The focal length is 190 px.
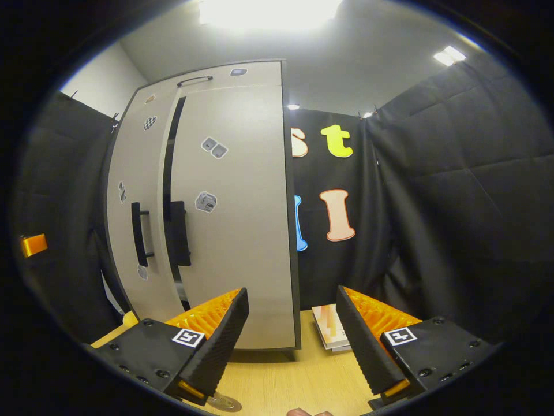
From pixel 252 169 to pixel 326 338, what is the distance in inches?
21.85

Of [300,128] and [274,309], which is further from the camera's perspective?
[300,128]

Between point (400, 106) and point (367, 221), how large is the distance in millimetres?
801

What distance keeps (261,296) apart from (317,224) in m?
0.615

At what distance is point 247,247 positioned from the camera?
0.346 m

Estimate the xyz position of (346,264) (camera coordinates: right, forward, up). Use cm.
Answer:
(37.3, 89.8, -34.7)

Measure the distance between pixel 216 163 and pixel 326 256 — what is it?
75.8cm

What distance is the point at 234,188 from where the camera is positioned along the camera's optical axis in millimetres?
346

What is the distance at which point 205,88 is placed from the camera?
350 millimetres

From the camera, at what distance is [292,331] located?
35.1 cm

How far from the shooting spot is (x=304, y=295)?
0.821 meters

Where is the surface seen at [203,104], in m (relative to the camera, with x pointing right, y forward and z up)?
(-0.181, 0.348, 0.279)

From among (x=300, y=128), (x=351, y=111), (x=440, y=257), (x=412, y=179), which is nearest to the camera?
(x=440, y=257)

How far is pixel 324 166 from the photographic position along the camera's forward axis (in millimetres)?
983

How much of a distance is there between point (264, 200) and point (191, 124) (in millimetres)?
262

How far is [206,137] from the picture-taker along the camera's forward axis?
0.345 m

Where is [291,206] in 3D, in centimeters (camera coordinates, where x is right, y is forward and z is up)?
(2.8, 35.3, 0.3)

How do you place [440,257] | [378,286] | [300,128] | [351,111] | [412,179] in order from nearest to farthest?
[440,257]
[412,179]
[378,286]
[300,128]
[351,111]

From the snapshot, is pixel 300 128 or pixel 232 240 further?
pixel 300 128

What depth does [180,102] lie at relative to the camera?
1.138 ft

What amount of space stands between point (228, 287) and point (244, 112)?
0.424 meters

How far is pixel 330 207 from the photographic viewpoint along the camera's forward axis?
0.931 metres
